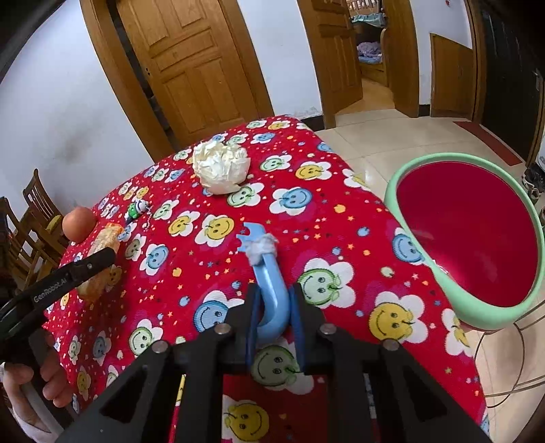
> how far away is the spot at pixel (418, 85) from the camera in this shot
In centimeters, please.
109.8 cm
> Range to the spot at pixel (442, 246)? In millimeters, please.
310 mm
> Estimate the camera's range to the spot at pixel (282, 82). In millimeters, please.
1111 mm
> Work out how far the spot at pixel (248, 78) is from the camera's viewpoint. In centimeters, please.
113.0 cm
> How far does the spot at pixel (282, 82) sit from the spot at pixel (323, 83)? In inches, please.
11.6 in
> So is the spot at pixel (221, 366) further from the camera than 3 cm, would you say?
Yep
